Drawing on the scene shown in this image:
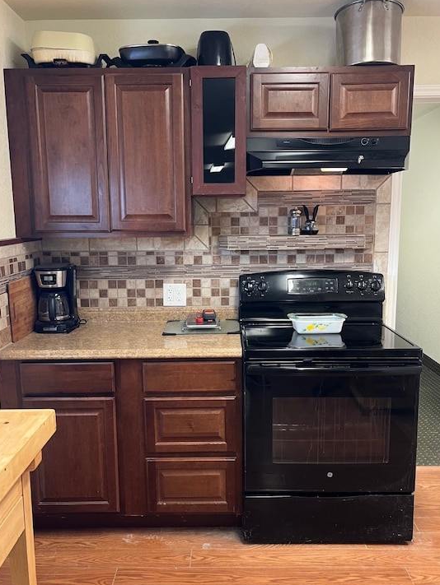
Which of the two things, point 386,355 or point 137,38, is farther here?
point 137,38

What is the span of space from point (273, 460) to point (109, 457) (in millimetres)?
735

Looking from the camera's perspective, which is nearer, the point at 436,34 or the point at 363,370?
the point at 363,370

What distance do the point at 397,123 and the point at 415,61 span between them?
0.54 m

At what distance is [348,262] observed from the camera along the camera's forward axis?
2.76m

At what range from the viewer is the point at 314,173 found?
263cm

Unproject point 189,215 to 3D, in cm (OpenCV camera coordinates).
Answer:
(-15, -37, 246)

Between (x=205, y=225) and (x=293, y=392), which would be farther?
(x=205, y=225)

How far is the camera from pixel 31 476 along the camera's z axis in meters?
2.25

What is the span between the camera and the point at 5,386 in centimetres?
223

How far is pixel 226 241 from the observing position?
2.61 meters

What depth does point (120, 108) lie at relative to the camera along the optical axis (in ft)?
7.66

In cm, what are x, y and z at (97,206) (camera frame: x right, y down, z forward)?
(-57, -40, 240)

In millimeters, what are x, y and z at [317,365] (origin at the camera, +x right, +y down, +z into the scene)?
(415, 312, 2174)

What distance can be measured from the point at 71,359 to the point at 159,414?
1.50ft

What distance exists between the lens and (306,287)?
106 inches

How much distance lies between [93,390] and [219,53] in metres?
1.62

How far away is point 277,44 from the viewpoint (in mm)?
2631

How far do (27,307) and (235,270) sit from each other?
1.07 meters

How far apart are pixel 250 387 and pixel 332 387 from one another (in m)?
0.35

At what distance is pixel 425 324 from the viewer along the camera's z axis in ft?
15.2
